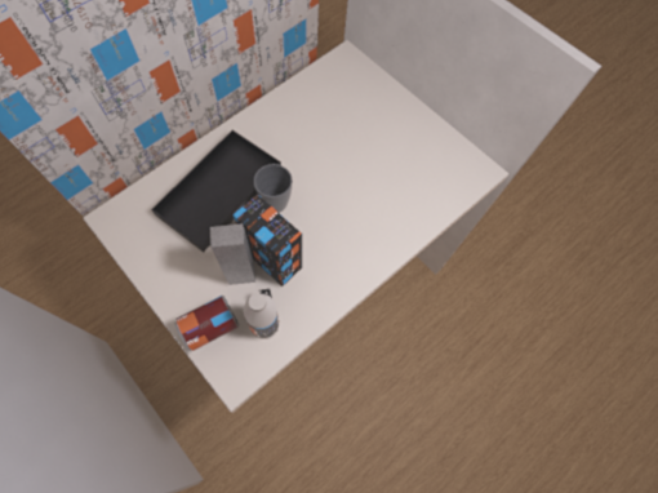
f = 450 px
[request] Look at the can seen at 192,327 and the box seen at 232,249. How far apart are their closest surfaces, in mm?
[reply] 36
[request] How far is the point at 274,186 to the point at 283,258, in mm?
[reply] 259
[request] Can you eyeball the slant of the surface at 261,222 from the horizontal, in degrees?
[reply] 0
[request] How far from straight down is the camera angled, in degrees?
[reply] 24
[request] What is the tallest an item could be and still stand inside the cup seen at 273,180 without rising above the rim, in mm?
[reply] 91
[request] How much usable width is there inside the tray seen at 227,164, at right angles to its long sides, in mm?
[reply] 145
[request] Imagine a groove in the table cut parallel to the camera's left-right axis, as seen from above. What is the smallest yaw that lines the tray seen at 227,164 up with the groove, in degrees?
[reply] 53
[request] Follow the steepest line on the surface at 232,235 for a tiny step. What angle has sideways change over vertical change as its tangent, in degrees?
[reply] 90
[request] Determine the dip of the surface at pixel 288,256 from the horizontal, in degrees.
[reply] 89
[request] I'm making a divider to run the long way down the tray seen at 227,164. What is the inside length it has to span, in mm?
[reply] 270
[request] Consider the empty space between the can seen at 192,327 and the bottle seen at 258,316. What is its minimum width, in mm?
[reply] 18
